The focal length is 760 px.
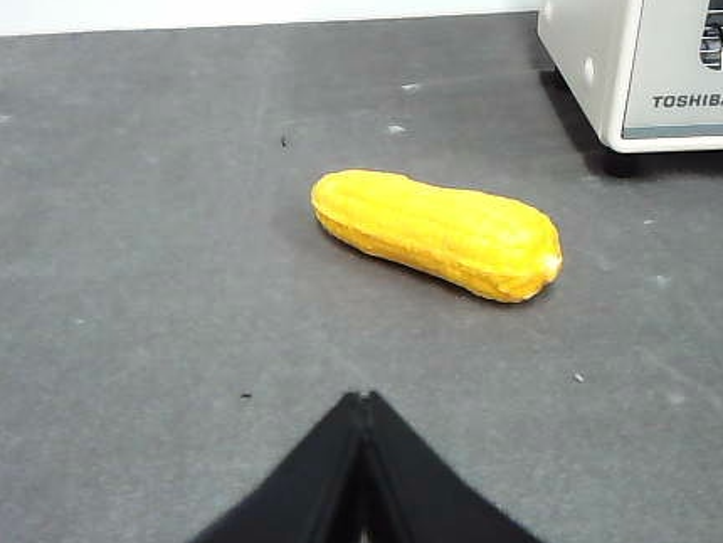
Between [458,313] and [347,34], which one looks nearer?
[458,313]

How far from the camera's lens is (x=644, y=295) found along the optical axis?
351 millimetres

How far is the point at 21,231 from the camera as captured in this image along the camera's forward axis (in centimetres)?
42.5

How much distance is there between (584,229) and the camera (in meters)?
0.40

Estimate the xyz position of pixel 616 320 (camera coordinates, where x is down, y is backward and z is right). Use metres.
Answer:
(0.021, -0.336, 0.112)

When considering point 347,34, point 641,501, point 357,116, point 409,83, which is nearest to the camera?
point 641,501

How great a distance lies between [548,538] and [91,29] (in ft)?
2.19

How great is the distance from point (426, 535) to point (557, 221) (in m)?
0.34

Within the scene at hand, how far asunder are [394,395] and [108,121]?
1.162 feet

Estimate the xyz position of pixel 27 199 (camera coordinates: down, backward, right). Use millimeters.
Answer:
(-43, -456, -199)

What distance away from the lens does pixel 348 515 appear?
0.343ft

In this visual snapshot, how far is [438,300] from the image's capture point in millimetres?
355

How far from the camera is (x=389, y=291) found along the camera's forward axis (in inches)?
14.26

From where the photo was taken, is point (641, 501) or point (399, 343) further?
point (399, 343)

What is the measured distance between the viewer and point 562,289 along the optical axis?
357 millimetres

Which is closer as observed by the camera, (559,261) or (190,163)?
(559,261)

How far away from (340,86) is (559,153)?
0.640 ft

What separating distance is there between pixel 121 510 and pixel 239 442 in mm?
47

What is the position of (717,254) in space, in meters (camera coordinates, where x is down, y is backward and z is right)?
(-0.008, -0.376, 0.174)

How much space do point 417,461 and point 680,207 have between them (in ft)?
1.18

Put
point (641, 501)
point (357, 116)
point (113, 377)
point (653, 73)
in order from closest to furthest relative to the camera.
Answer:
point (641, 501)
point (113, 377)
point (653, 73)
point (357, 116)

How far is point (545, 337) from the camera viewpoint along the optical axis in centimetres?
32.9

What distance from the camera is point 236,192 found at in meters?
0.45
